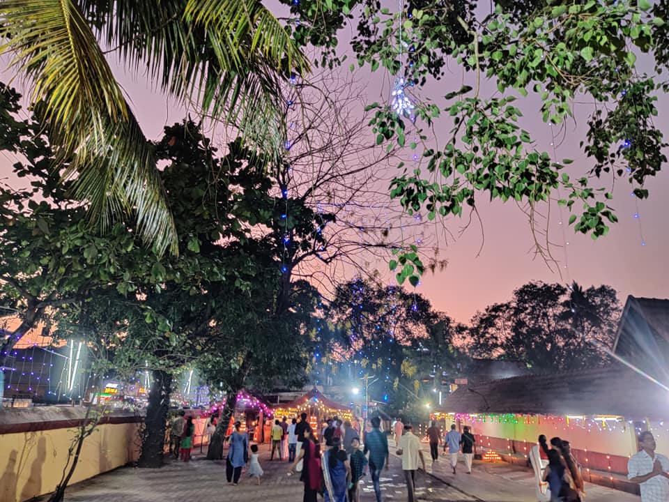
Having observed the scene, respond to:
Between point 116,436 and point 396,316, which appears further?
point 396,316

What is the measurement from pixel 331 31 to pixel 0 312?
8.57 m

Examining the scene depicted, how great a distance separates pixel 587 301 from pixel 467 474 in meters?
37.1

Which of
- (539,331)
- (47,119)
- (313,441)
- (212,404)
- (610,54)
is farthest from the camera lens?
(539,331)

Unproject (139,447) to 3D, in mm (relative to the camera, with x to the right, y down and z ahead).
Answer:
(-6518, 6565, 16406)

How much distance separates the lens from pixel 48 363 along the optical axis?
109 ft

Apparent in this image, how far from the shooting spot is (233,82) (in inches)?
203

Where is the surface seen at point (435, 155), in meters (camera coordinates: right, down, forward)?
(0.93, -0.88, 4.53)

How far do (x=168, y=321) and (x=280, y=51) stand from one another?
6.18 meters

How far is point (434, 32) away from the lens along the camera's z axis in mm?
5133

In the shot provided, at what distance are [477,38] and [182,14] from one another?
291 cm

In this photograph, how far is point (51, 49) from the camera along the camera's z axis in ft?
13.2

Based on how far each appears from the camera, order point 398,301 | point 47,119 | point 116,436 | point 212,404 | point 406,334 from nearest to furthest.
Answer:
point 47,119 < point 116,436 < point 398,301 < point 212,404 < point 406,334

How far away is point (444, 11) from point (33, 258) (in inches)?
271

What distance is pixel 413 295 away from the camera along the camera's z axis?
65.7ft

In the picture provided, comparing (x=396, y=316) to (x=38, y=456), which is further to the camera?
(x=396, y=316)

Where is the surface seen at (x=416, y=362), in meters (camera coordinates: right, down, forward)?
(7.82, 10.68, 47.00)

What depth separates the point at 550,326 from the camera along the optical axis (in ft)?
158

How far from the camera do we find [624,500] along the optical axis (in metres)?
12.1

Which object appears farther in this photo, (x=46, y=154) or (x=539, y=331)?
(x=539, y=331)

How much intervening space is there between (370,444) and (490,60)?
26.3 feet

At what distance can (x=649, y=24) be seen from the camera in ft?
13.2

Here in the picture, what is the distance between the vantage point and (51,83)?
4188mm
